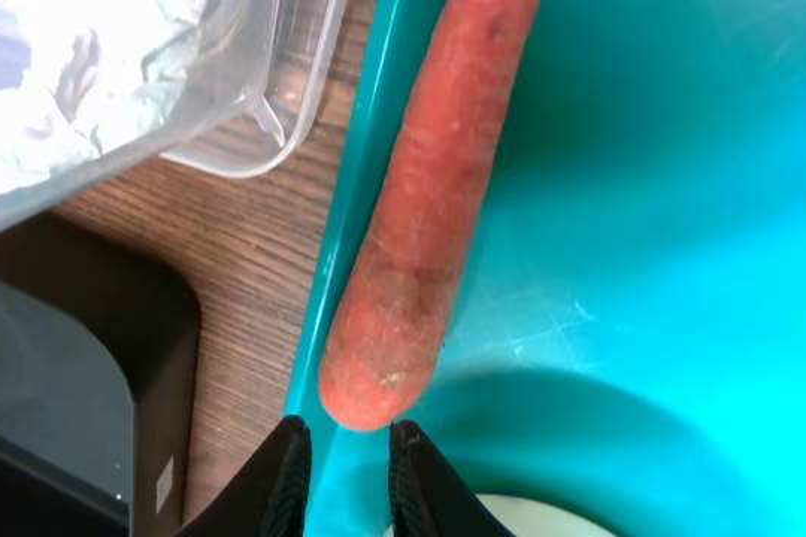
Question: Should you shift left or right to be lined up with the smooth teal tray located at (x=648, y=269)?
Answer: right

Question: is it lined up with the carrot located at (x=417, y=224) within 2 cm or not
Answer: nope

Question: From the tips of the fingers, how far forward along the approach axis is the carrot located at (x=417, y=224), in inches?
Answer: 1.0 in

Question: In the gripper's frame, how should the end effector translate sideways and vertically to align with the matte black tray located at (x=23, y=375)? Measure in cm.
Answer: 15.0 cm to the left; 6.9 cm down

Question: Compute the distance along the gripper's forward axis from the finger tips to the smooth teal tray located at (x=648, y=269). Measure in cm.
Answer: 2.9 cm

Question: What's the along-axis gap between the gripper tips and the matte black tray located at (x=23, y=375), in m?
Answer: 0.106 m

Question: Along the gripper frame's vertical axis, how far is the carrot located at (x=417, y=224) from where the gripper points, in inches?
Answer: 1.4 in up

